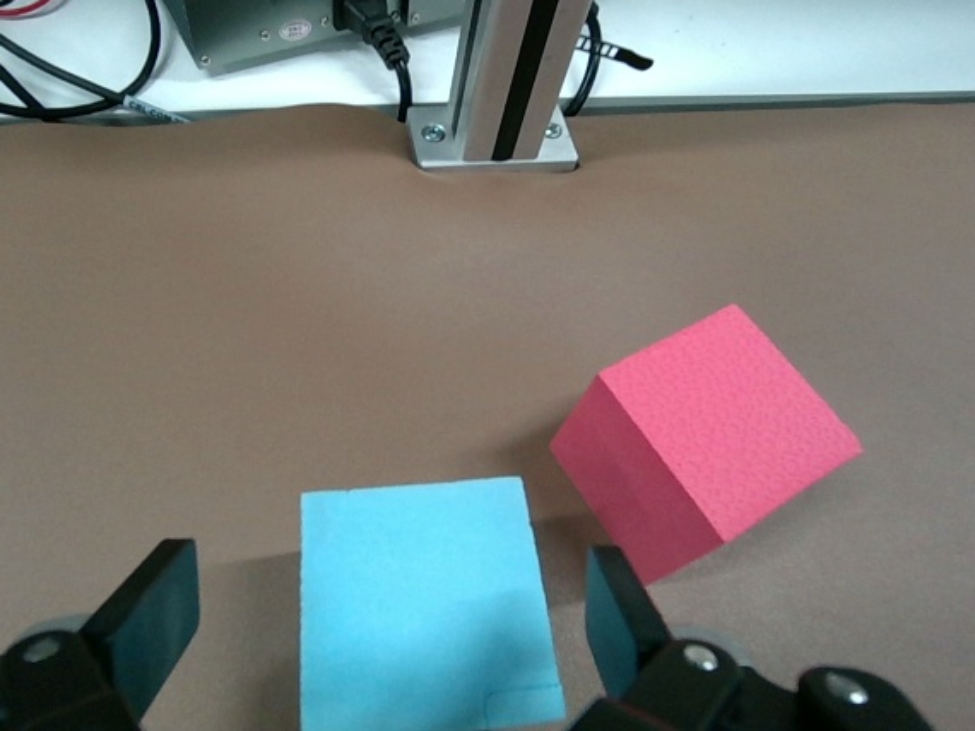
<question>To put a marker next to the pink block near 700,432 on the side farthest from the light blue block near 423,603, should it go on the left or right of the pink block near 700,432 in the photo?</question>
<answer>Right.</answer>
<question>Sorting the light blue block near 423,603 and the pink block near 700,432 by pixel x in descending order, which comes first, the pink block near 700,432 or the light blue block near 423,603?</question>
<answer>The pink block.</answer>
